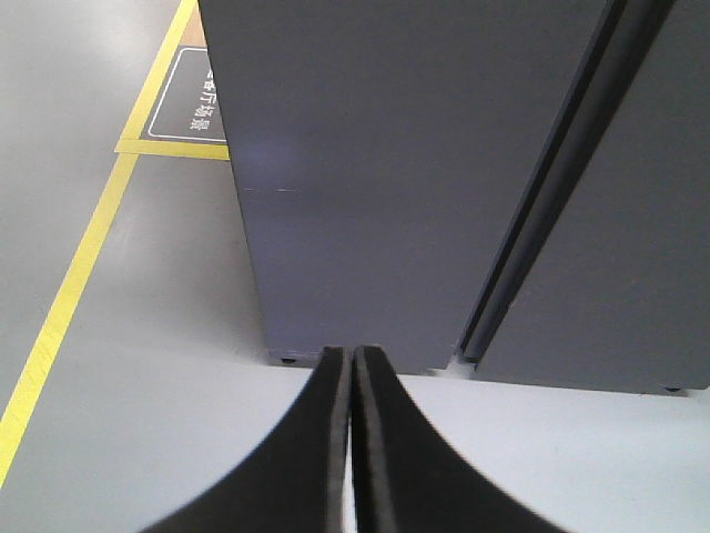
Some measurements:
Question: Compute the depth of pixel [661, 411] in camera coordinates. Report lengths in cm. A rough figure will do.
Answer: 110 cm from the camera.

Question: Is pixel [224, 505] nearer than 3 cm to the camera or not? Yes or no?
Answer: No.

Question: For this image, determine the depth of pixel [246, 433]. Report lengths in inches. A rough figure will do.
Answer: 41 in, roughly.

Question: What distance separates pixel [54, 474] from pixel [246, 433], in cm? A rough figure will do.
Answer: Just about 34 cm.

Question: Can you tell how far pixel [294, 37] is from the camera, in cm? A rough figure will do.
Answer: Depth: 53 cm.

